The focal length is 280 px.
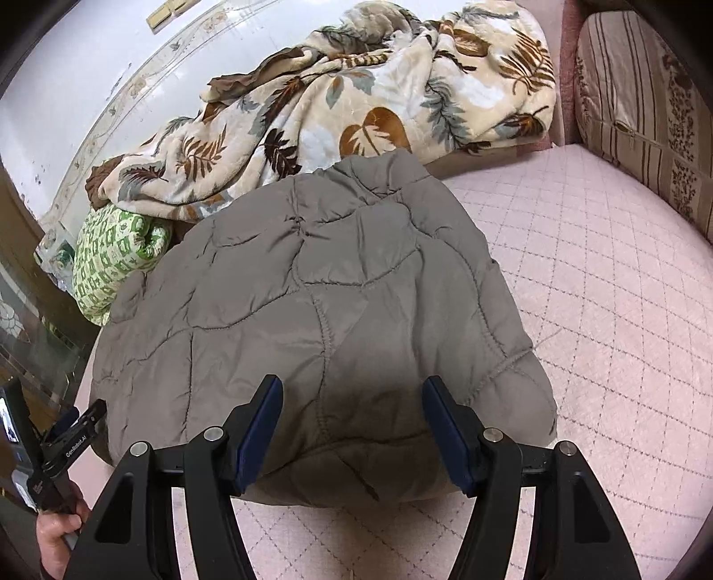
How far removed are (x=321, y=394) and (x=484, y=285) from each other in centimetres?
10.5

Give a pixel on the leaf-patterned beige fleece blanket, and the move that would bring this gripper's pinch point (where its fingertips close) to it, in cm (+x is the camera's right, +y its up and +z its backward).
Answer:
[357, 103], offset (0.8, 34.6, -20.2)

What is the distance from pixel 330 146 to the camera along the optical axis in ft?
1.200

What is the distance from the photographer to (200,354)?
161 millimetres

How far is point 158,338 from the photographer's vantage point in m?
0.183

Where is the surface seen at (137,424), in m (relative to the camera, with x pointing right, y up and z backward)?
(-0.177, -0.096, -0.158)

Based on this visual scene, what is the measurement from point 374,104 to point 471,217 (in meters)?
0.224

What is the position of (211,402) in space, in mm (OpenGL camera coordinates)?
(-84, -57, -142)

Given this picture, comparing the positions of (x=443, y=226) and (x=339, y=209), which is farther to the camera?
(x=339, y=209)

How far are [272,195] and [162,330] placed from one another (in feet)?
0.551

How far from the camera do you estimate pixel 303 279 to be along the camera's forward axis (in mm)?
178

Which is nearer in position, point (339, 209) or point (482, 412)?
point (482, 412)

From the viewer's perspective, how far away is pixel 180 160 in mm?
396

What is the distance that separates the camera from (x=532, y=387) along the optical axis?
105 millimetres

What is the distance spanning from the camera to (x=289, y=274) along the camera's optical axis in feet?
0.597

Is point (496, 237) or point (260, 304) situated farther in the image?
point (496, 237)

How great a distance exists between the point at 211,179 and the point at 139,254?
0.208 meters

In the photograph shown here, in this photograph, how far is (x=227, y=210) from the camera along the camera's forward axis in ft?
0.864

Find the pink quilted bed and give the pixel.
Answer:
(602, 290)
